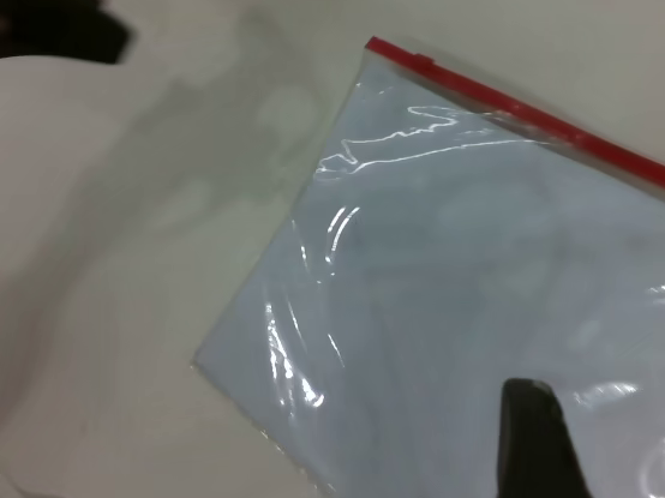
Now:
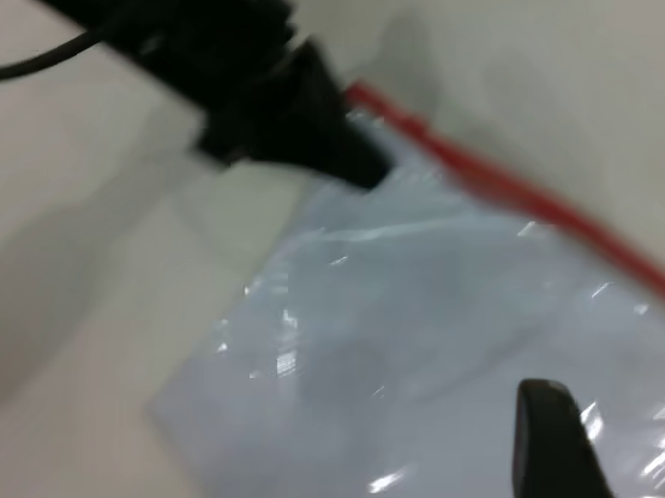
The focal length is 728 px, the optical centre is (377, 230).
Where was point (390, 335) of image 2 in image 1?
[415, 252]
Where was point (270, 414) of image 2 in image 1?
[311, 335]
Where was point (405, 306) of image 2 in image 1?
[426, 225]
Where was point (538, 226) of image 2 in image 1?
[543, 143]
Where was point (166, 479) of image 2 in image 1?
[221, 403]
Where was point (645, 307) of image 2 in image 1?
[647, 198]
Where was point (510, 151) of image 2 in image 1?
[512, 74]
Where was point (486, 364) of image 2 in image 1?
[505, 266]
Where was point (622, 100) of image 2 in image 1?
[612, 15]
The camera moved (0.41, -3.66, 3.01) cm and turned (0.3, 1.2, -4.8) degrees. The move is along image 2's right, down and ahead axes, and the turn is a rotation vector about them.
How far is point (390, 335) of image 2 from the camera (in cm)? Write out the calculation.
In image 1: (415, 252)
Lens distortion: small
Without the rotation = (415, 252) rotated by (-0.3, -1.2, 4.8) degrees = (398, 258)
Parallax in y = 258 − 335 = -77 px
Pixels from centre = 258 − 230 = 28 px
Depth = (focal length × move down − pixels from centre × move ahead) ÷ parallax = (728 × (-3.66) − 28 × 3.01) ÷ (-77) = (-2664.48 − 84.28) ÷ (-77) = -2748.76 ÷ (-77) = 35.7 cm
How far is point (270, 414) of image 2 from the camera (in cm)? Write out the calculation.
In image 1: (311, 335)
Lens distortion: small
Without the rotation = (311, 335) rotated by (-0.3, -1.2, 4.8) degrees = (287, 333)
Parallax in y = 333 − 414 = -81 px
Pixels from centre = 333 − 230 = 103 px
Depth = (focal length × move down − pixels from centre × move ahead) ÷ parallax = (728 × (-3.66) − 103 × 3.01) ÷ (-81) = (-2664.48 − 310.03) ÷ (-81) = -2974.51 ÷ (-81) = 36.7 cm
